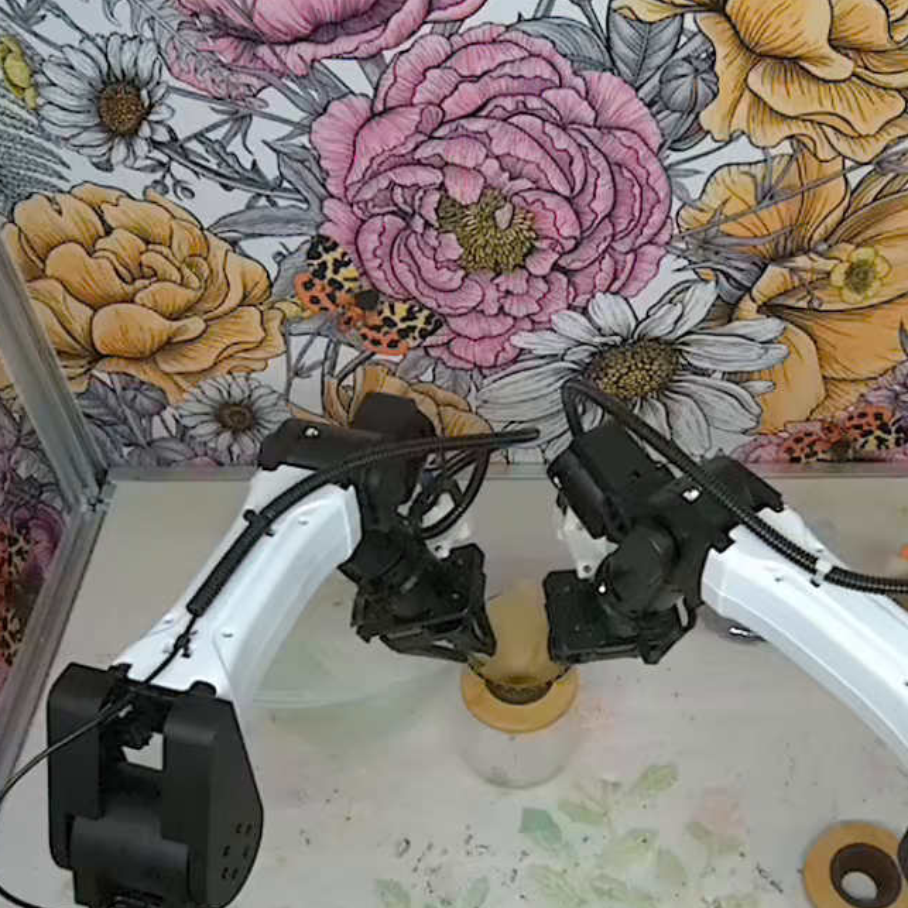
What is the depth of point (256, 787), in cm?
57.8
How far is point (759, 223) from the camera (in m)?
1.05
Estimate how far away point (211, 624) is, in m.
0.57
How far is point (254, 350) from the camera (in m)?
1.16
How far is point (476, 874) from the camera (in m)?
0.93
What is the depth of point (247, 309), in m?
1.12
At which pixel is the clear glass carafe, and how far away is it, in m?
(514, 760), 1.005 m
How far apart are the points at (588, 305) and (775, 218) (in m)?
0.21
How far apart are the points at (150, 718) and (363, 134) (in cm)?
63.7
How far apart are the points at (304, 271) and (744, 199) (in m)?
0.44
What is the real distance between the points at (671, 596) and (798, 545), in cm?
12.6
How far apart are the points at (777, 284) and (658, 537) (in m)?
0.55
